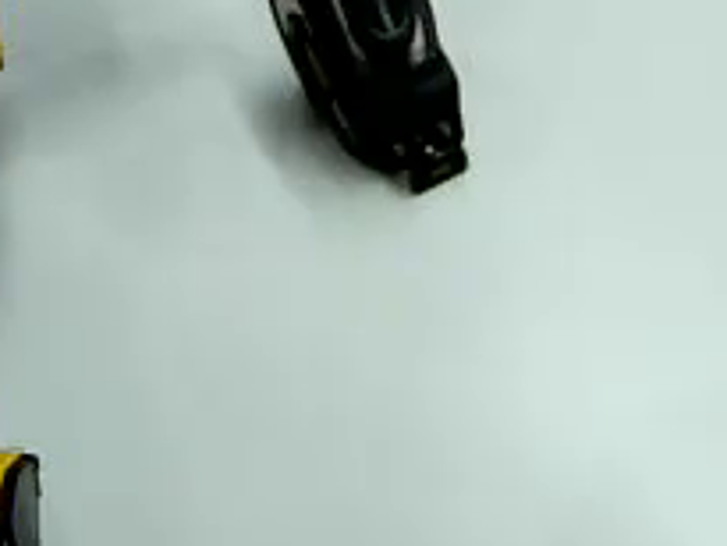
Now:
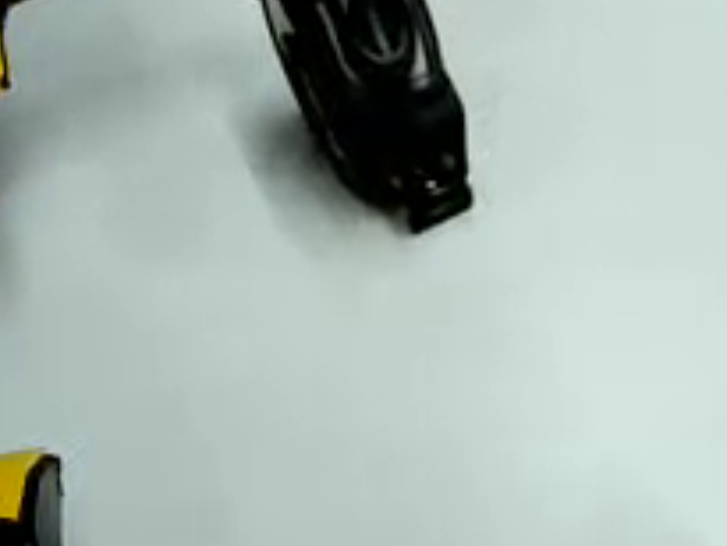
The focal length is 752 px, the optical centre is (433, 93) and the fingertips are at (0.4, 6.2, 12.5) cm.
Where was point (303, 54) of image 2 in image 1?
[309, 33]
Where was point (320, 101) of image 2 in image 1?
[326, 75]
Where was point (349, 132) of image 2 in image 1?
[352, 103]
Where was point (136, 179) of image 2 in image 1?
[140, 153]
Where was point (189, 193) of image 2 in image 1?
[192, 165]
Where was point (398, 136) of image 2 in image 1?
[400, 106]
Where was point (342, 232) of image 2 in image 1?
[345, 197]
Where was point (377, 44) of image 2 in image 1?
[383, 23]
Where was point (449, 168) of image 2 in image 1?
[446, 135]
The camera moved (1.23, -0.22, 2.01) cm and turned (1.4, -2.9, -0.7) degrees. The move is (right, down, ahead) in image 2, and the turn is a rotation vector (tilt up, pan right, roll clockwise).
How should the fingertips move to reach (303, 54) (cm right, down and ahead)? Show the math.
Same point in image 1: (309, 33)
Lens distortion: small
With the camera's turn undone = (309, 33) rotated by (-1.4, 2.9, 0.7) degrees = (349, 51)
Disparity in x = 349 - 303 = 46 px
Pixels from centre = 349 - 433 = -84 px
Depth = (focal length × move right - pixels from centre × move ahead) / disparity = (752 × 1.23 - (-84) × 2.01) / 46 = (924.96 - (-168.84)) / 46 = 1093.8 / 46 = 23.8 cm
Right of the camera = (x - centre x) × depth / focal length = (303 - 433) × 23.8 / 752 = -4.1 cm
Down from the camera = (y - centre y) × depth / focal length = (54 - 93) × 23.8 / 752 = -1.2 cm
From the fingertips = (right, down, depth) - fingertips = (-4.1, -1.2, 23.8) - (0.4, 6.2, 12.5) = (-4.5, -7.4, 11.3) cm
Between the fingers? no
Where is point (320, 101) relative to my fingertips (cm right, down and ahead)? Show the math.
Same point in image 1: (326, 75)
Lens distortion: small
With the camera's turn undone = (326, 75) rotated by (-1.4, 2.9, 0.7) degrees = (365, 92)
Disparity in x = 365 - 320 = 45 px
Pixels from centre = 365 - 433 = -68 px
Depth = (focal length × move right - pixels from centre × move ahead) / disparity = (752 × 1.23 - (-68) × 2.01) / 45 = (924.96 - (-136.68)) / 45 = 1061.64 / 45 = 23.6 cm
Right of the camera = (x - centre x) × depth / focal length = (320 - 433) × 23.6 / 752 = -3.5 cm
Down from the camera = (y - centre y) × depth / focal length = (101 - 93) × 23.6 / 752 = 0.3 cm
From the fingertips = (right, down, depth) - fingertips = (-3.5, 0.3, 23.6) - (0.4, 6.2, 12.5) = (-3.9, -5.9, 11.1) cm
Between the fingers? no
